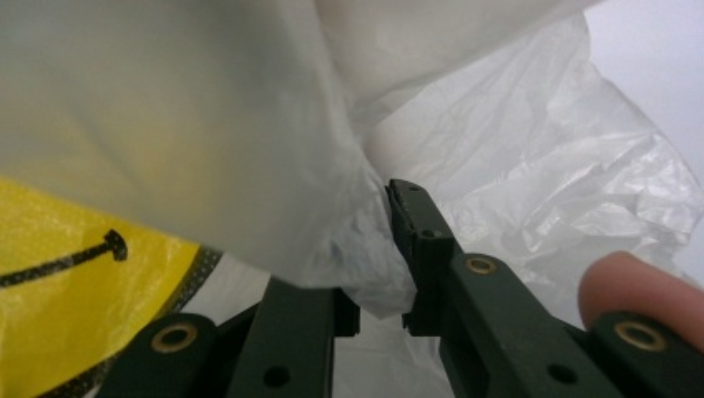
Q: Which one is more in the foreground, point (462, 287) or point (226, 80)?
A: Point (462, 287).
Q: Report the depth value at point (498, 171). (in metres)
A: Approximately 0.167 meters.
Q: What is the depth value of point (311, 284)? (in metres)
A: Approximately 0.069 meters.
